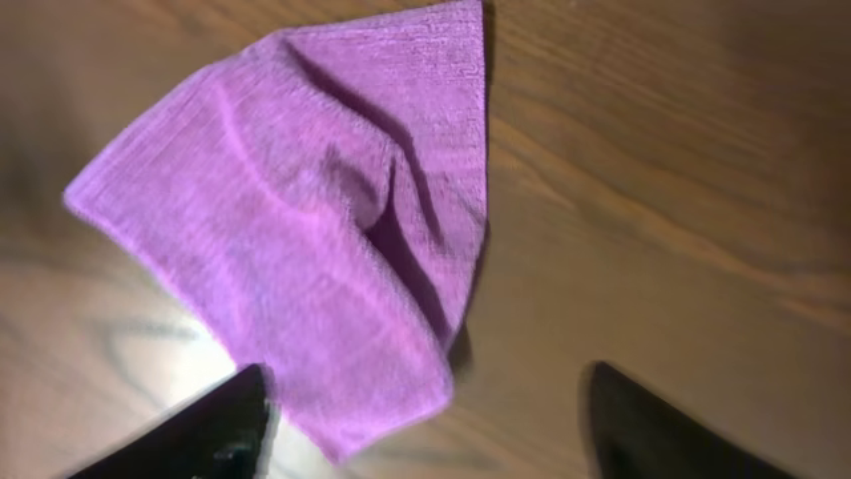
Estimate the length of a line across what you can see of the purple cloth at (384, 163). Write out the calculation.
Actual size ≈ 25.5 cm
Edges: (217, 337), (483, 61)
Size in the image = √((483 - 217)² + (337 - 61)²) = 383 px
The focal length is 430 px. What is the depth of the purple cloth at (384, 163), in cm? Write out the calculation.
Distance = focal length × actual size / size in the image = 430 × 25.5 / 383 = 28.6 cm
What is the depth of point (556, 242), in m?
0.281
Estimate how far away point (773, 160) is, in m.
0.270
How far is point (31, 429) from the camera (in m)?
0.314
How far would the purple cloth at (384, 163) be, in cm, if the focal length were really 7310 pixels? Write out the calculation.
Distance = focal length × actual size / size in the image = 7310 × 25.5 / 383 = 486.7 cm
